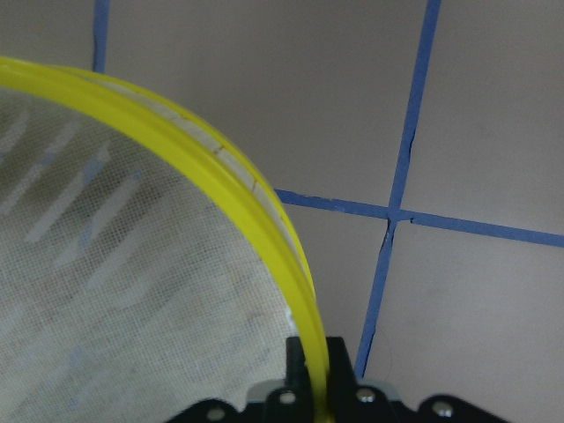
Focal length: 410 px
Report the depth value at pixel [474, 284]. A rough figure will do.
34 centimetres
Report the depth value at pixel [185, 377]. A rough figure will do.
17 centimetres
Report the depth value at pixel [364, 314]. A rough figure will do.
34 centimetres
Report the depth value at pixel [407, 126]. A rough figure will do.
31 centimetres
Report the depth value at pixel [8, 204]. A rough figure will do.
14 centimetres
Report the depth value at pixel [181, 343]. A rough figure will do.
17 centimetres
